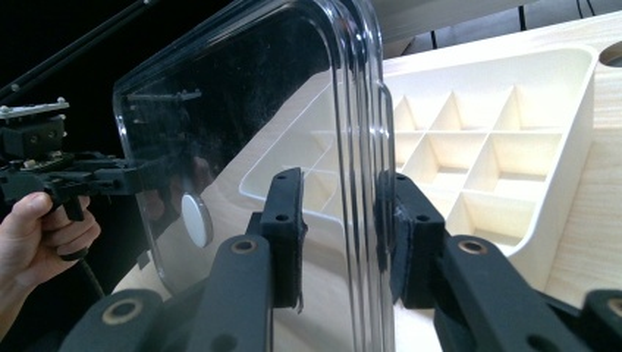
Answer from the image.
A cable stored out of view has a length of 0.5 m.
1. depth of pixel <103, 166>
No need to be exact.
About 311 millimeters.
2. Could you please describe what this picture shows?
Black gripper jaws hold the edge of a clear plastic object beside a cream-coloured compartmented tray on a pale wooden surface, while a hand holds another black device at the left.
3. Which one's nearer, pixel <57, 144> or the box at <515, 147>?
The box at <515, 147>.
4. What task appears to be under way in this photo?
Handling a clear plastic lid or container
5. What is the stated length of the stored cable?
The stated length of the cable is 0.5 m.
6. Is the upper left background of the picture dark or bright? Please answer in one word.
Dark
